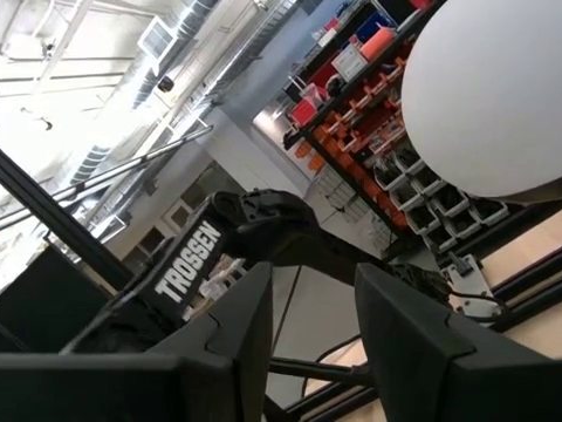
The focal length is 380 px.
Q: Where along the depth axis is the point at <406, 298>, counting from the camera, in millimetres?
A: 80 millimetres
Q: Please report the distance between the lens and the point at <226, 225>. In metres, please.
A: 0.347 metres
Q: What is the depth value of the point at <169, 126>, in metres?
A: 5.105 metres
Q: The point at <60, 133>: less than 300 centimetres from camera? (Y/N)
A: N
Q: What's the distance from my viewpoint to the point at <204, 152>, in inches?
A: 211.5 inches
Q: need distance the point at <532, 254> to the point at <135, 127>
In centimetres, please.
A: 489.5 centimetres
